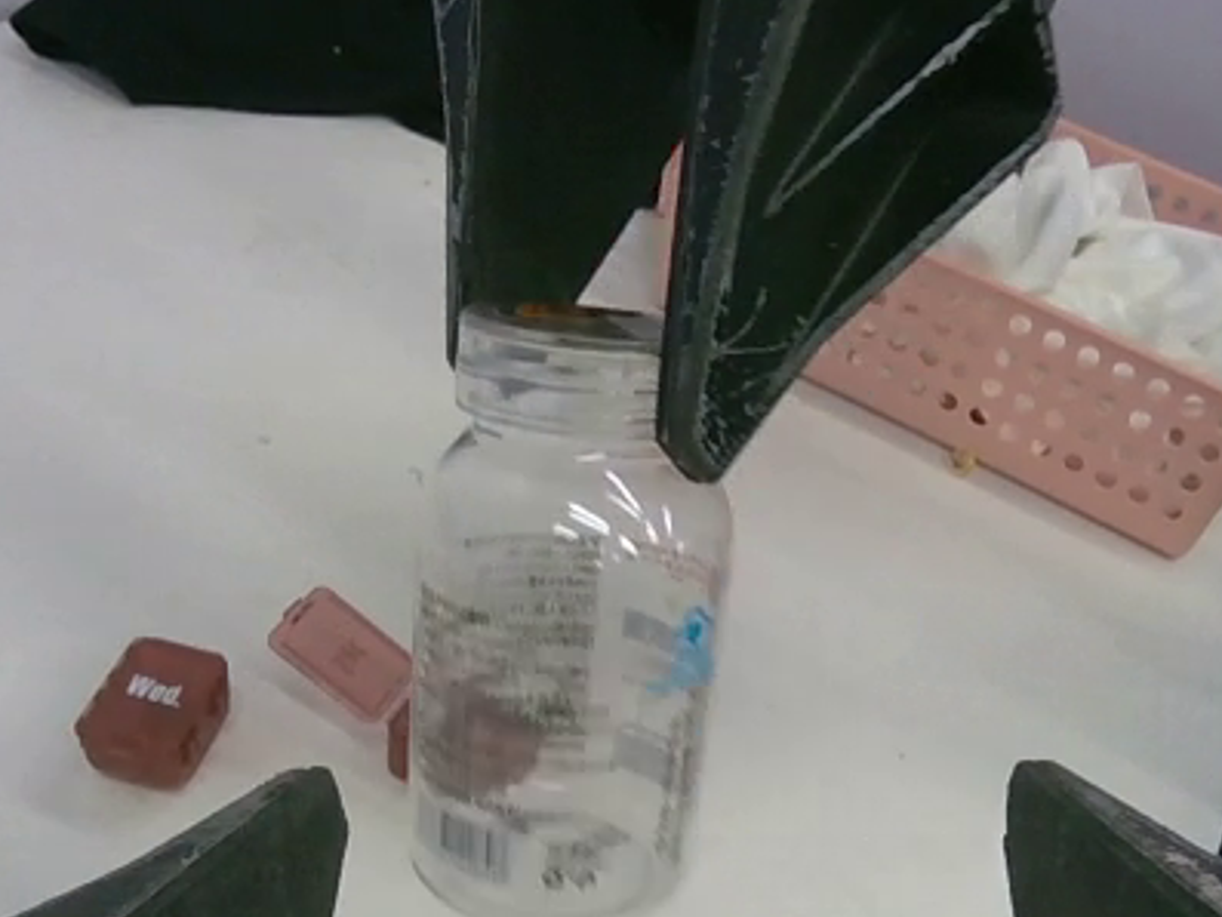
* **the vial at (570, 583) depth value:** 0.168 metres
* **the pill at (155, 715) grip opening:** 0.032 metres
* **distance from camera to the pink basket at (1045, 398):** 0.492 metres
